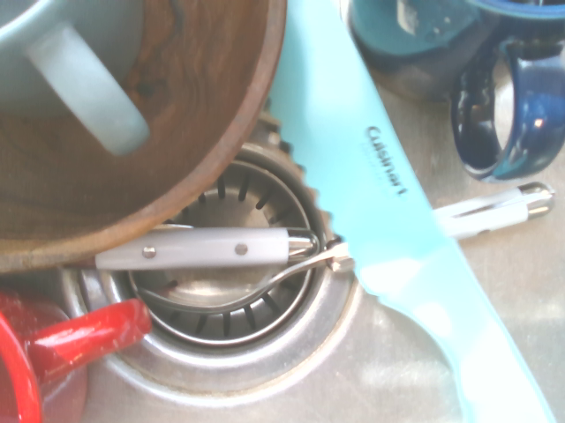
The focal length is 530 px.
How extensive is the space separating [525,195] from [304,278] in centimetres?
9.6

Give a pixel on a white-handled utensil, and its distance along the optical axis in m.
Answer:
[203, 249], 0.202 m

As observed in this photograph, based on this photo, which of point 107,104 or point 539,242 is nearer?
point 107,104

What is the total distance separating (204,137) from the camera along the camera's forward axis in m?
0.193

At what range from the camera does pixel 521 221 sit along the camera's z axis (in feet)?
0.723

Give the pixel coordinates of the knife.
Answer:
[380,202]

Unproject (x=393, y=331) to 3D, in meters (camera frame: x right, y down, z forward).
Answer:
(0.046, 0.049, 0.220)

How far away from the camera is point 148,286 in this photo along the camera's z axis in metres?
0.221

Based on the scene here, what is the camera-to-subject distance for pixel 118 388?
0.697 ft

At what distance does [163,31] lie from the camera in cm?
20.5

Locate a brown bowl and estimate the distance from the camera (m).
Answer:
(176, 114), 0.204 m

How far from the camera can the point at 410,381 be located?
0.219 meters

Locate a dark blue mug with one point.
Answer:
(482,88)

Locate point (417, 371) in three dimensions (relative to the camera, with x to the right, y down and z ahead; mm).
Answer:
(55, 65, 219)

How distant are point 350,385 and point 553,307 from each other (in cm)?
9.1

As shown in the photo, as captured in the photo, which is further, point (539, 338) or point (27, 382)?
point (539, 338)

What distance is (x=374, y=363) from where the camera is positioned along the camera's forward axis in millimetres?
219

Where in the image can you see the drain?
(229, 358)

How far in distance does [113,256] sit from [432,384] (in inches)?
5.35

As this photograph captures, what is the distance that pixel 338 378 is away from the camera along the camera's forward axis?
21.8 cm

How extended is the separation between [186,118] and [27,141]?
5.9 cm
